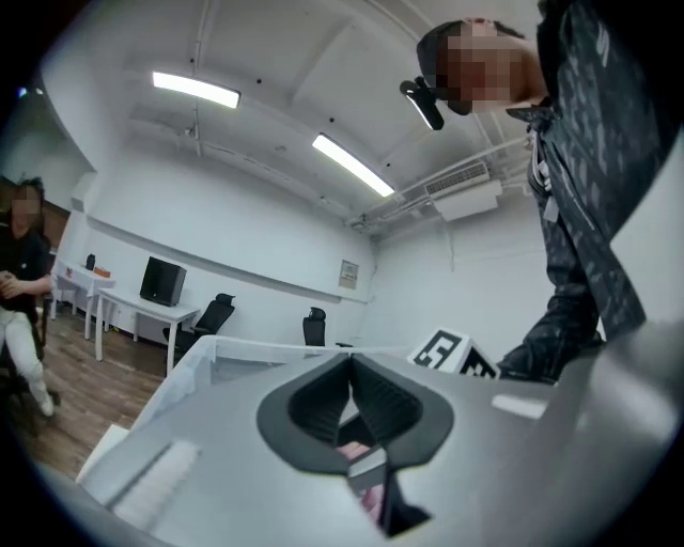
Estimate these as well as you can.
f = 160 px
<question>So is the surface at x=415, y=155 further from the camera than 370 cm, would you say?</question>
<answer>No</answer>
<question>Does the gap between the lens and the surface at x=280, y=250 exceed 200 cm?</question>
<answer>Yes</answer>
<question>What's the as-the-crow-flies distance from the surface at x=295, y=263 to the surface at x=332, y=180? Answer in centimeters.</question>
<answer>Around 163 cm</answer>
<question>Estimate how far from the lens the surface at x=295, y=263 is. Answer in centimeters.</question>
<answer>Around 273 cm</answer>
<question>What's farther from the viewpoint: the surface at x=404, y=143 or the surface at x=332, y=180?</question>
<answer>The surface at x=332, y=180</answer>
